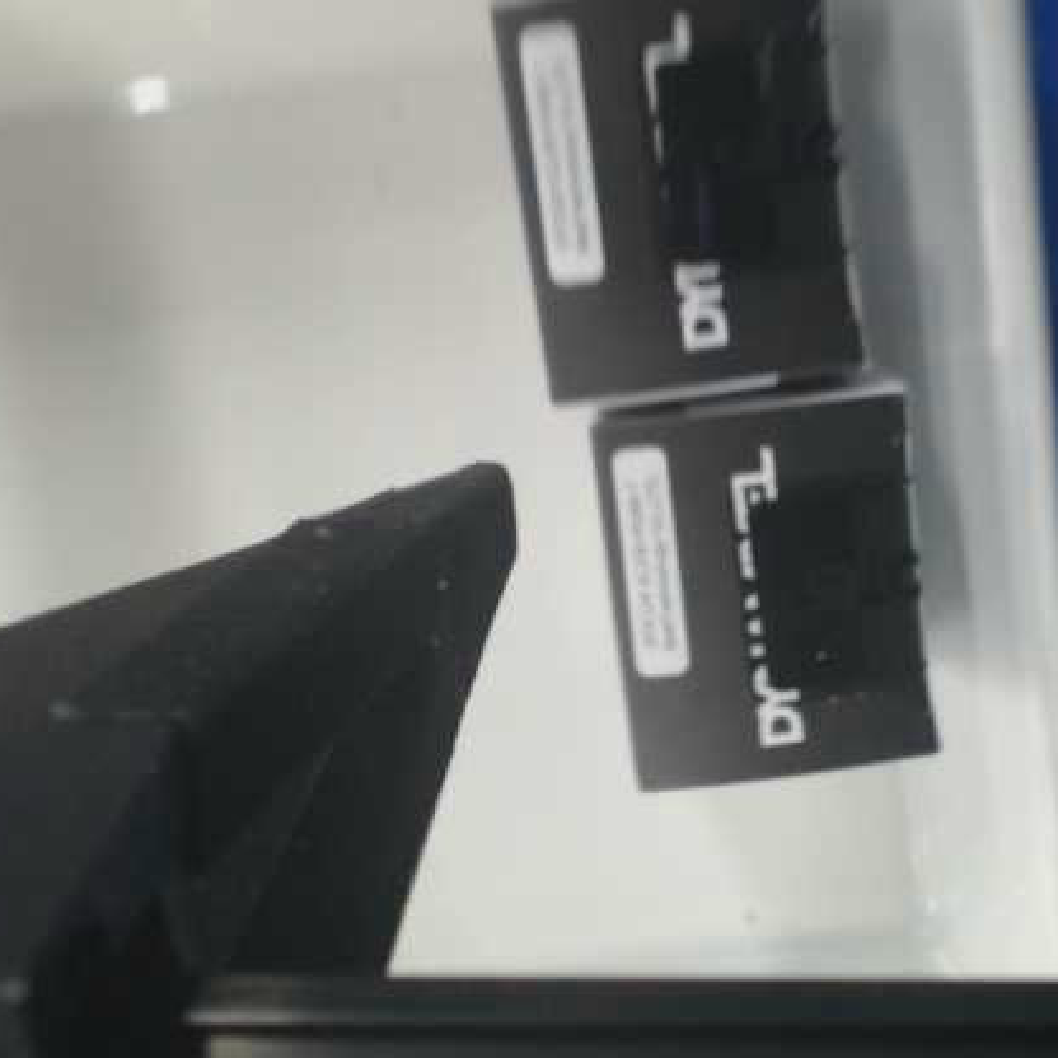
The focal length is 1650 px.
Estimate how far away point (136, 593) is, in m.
0.110
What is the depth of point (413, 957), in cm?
30.9
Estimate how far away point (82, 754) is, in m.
0.085
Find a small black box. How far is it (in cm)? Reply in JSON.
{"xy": [670, 105], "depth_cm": 23.8}
